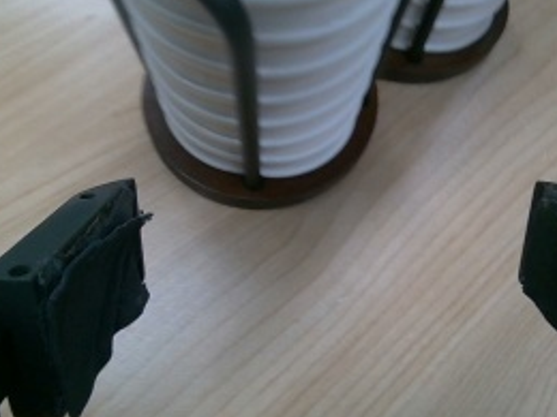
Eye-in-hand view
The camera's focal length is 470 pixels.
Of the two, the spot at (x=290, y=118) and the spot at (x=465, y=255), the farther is the spot at (x=465, y=255).
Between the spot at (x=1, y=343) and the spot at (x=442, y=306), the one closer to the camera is the spot at (x=1, y=343).
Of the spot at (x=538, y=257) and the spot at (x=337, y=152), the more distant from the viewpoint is the spot at (x=337, y=152).
